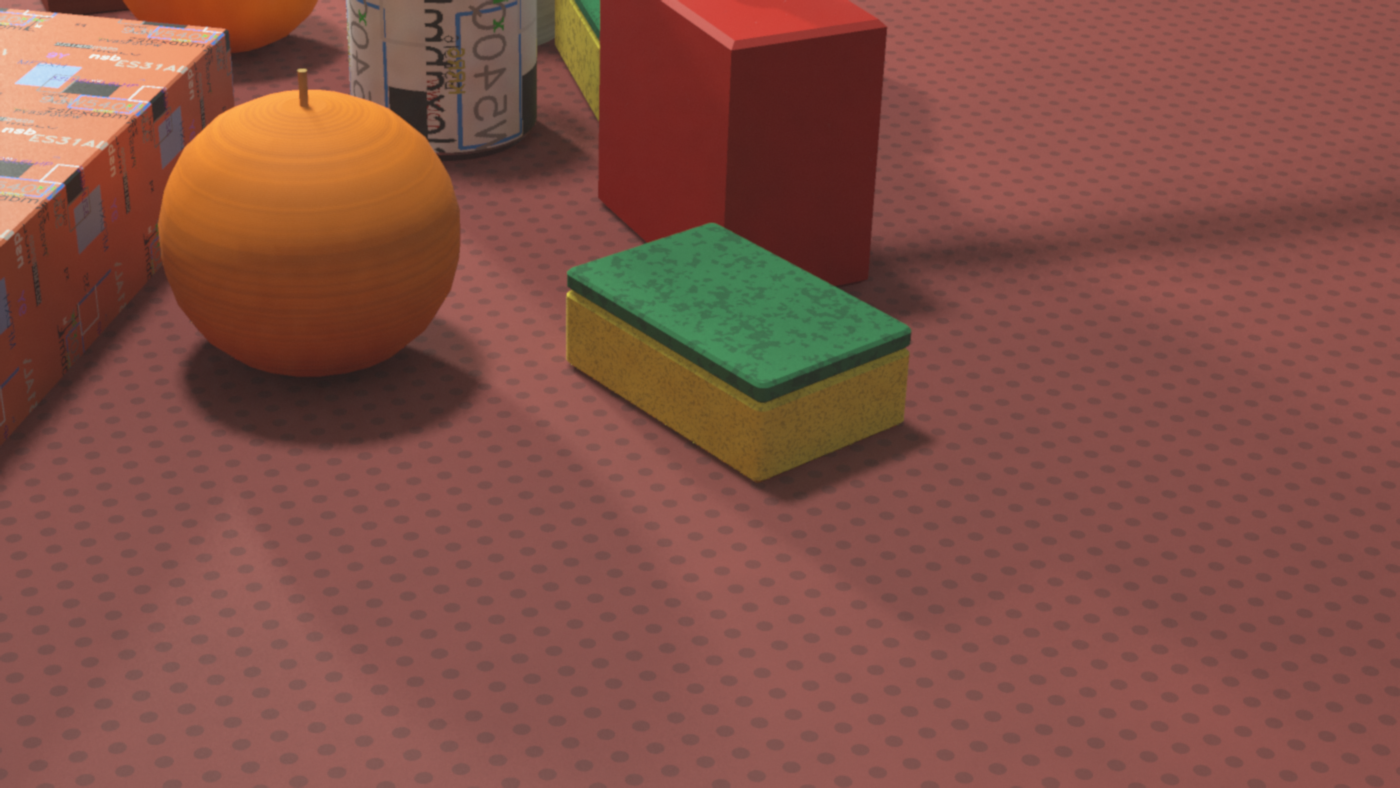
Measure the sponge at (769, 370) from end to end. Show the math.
True span ≈ 10.0 cm
Opposite edges: (574, 267), (882, 430)
Apparent span = √((882 − 574)² + (430 − 267)²) = 348 px
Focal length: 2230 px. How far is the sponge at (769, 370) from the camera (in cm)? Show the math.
Depth = focal length × true span ÷ apparent span = 2230 × 10.0 ÷ 348 = 64.1 cm
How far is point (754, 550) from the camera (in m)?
0.567
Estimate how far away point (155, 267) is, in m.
0.691
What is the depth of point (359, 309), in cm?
60.1
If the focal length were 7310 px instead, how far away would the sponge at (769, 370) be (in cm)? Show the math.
Depth = focal length × true span ÷ apparent span = 7310 × 10.0 ÷ 348 = 210.1 cm
